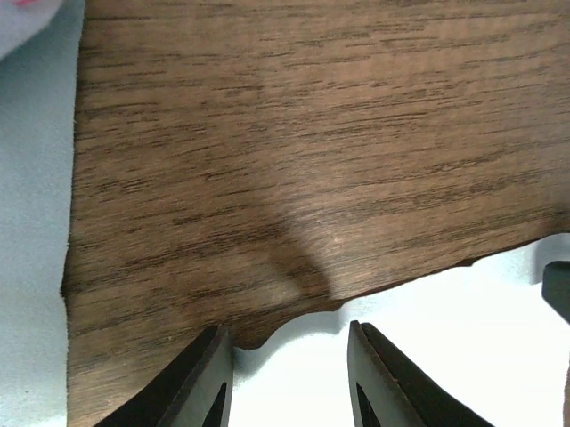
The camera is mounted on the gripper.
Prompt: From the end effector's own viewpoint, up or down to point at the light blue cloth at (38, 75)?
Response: Up

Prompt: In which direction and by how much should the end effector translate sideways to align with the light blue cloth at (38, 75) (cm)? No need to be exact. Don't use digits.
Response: Left five centimetres

